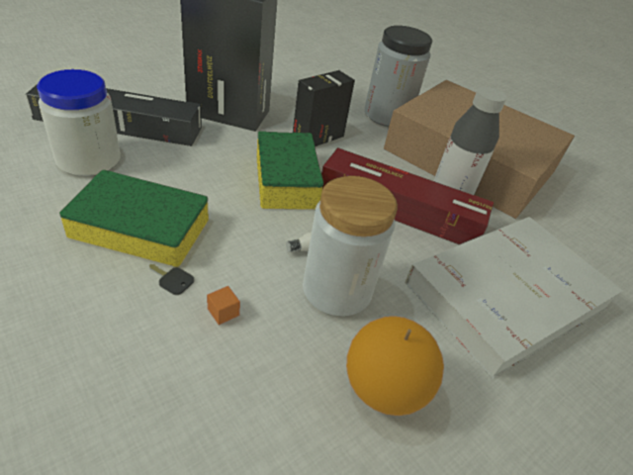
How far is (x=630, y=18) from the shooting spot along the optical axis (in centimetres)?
127.9

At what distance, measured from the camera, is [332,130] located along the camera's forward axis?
62.9cm

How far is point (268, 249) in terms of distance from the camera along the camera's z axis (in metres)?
0.481

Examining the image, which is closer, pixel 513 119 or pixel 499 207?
pixel 499 207

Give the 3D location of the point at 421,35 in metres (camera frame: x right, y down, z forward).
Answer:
(0.138, -0.266, 0.635)

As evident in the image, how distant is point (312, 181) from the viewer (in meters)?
0.510

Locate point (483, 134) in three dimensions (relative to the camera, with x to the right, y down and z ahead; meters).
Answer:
(0.171, -0.106, 0.495)

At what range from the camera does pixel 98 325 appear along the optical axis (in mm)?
393

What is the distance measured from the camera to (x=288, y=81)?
75.1cm

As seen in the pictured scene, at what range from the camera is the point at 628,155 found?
724mm

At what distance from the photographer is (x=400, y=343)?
338 mm

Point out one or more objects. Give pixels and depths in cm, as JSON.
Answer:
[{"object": "sponge", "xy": [136, 217], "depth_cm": 44.4}, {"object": "block", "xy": [223, 305], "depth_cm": 39.9}, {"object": "bottle", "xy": [472, 142], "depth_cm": 50.0}, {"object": "key", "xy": [173, 279], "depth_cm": 43.4}]

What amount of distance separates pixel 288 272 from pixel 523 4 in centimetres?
114.6

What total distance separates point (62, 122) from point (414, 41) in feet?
1.387

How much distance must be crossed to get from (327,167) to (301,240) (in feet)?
0.338

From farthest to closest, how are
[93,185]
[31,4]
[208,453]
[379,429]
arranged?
[31,4] > [93,185] > [379,429] > [208,453]

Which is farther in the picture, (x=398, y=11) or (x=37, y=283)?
(x=398, y=11)

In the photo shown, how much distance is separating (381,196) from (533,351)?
0.202 metres
